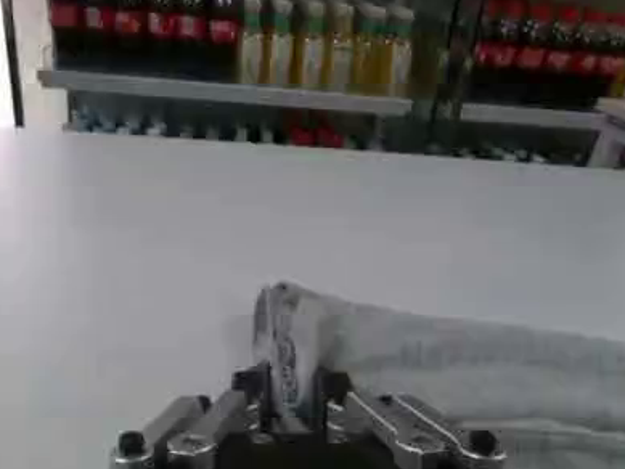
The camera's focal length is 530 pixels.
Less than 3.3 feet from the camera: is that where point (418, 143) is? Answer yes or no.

No.

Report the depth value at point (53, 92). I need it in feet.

From the viewpoint of this photo, point (53, 92) is 4.1 feet away.

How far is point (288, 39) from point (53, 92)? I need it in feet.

Point (288, 39) and point (53, 92) sit about 1.9 feet from each other.

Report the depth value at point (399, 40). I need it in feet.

From the viewpoint of this photo, point (399, 40) is 4.1 feet away.

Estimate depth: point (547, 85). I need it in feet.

The distance between the lens and point (547, 85) is 4.3 feet.

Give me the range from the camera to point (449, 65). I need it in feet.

From the viewpoint of this photo, point (449, 65) is 4.0 feet away.

